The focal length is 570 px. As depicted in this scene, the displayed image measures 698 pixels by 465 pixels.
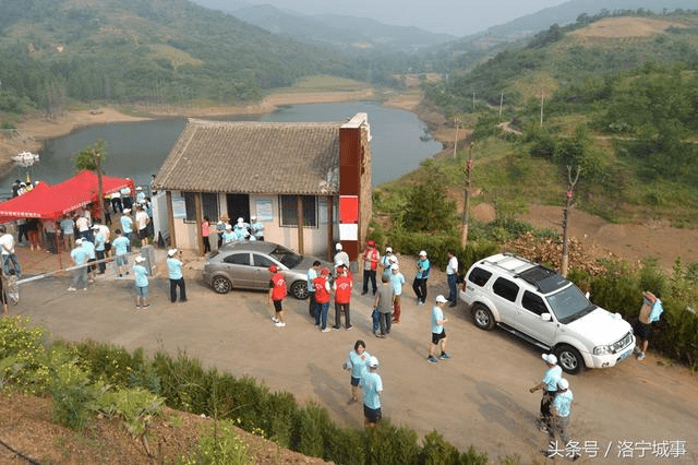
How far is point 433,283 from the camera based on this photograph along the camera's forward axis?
1702 centimetres

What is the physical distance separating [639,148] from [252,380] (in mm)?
41555

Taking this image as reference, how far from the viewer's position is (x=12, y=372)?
9.69m

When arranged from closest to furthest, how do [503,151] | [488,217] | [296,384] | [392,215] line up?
[296,384] < [392,215] < [488,217] < [503,151]

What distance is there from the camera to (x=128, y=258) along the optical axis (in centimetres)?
1848

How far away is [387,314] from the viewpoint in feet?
43.8

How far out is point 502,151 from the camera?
163 ft

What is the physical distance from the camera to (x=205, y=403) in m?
9.97

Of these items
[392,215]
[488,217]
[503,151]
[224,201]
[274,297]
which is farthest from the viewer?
[503,151]

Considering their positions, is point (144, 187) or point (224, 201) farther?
point (144, 187)

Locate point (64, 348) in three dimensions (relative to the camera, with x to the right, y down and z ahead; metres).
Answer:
(-5.46, 2.23, 10.98)

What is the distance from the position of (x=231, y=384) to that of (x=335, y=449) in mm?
2410

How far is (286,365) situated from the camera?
12.3 m

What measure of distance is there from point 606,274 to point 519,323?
5379 mm

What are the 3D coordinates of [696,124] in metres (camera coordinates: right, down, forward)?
(27.53, -8.51, 45.22)

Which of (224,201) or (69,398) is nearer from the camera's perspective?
(69,398)

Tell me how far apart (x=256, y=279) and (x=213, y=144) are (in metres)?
6.67

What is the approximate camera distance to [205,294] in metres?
16.2

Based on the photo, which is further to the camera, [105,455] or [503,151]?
[503,151]

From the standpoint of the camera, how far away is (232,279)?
1595 cm

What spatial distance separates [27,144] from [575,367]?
76005 millimetres

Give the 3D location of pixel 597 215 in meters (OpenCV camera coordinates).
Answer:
(16.29, -1.11, 37.47)

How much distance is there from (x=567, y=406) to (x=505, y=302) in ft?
14.0
